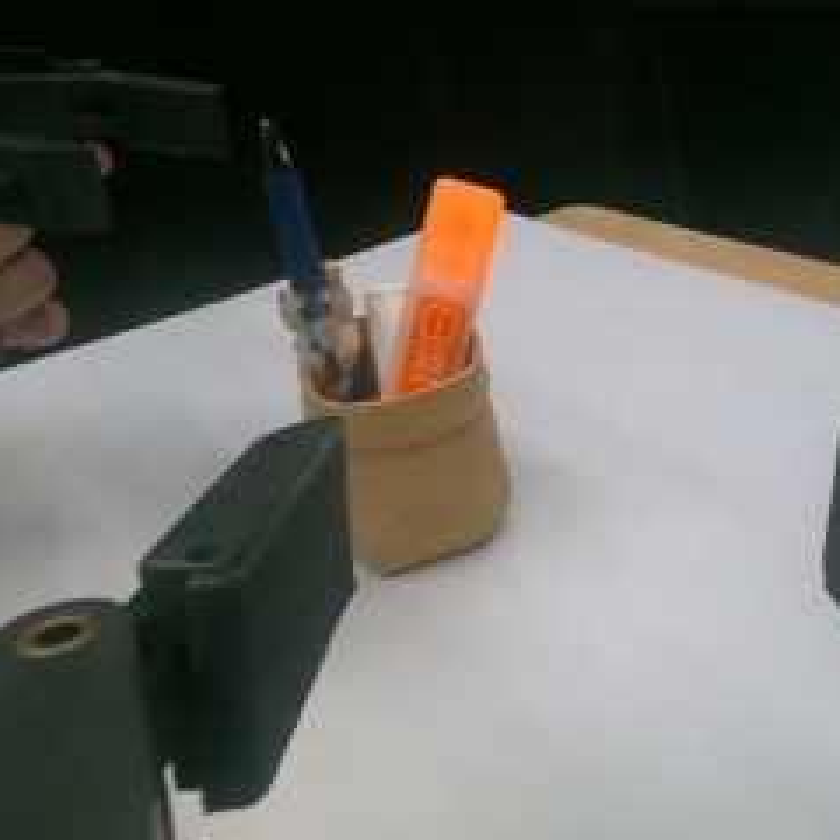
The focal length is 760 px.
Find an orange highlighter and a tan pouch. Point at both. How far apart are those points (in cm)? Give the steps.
Orange highlighter: pixel (463, 215), depth ≈ 27.2 cm
Tan pouch: pixel (428, 463), depth ≈ 26.4 cm
Difference in the image plane ≈ 8.9 cm
Depth difference = 27.2 - 26.4 = 0.8 cm
Distance = √(difference in the image plane² + depth difference²) = √(8.9² + 0.8²) = 8.9 cm
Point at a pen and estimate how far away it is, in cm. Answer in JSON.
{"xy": [281, 180], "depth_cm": 23.5}
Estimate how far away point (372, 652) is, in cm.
26.0
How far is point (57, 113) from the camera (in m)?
0.267
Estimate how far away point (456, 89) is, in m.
1.291
